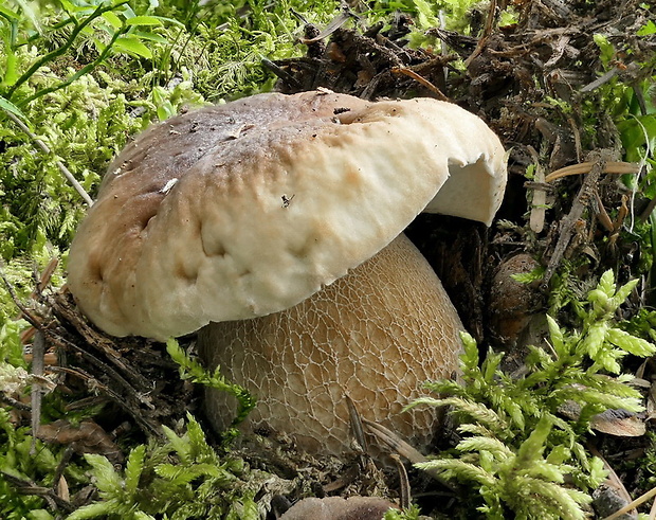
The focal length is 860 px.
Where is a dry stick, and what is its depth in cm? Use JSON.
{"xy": [574, 216], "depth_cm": 22.3}
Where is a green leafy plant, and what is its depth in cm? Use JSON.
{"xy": [211, 381], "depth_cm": 20.3}
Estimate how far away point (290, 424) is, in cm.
20.8
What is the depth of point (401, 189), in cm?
17.6
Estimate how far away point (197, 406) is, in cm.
22.8
